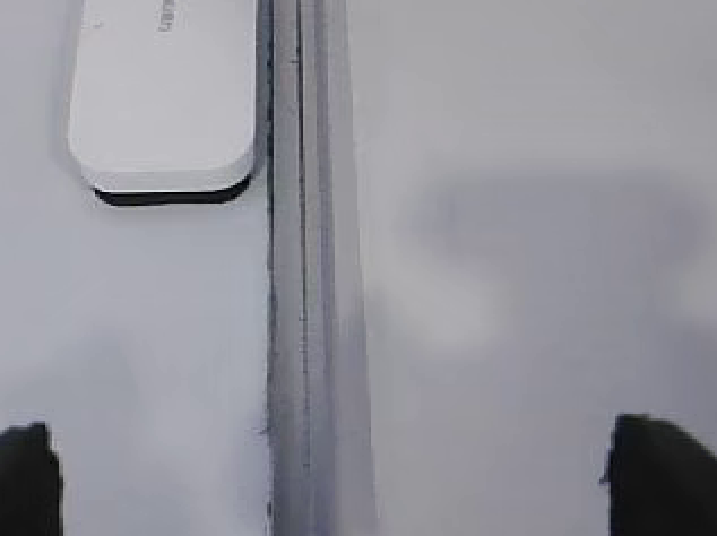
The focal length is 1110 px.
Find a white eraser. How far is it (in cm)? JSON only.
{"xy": [166, 73], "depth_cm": 37.6}
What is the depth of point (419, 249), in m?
0.372
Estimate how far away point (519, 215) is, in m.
0.380
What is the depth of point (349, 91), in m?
0.414
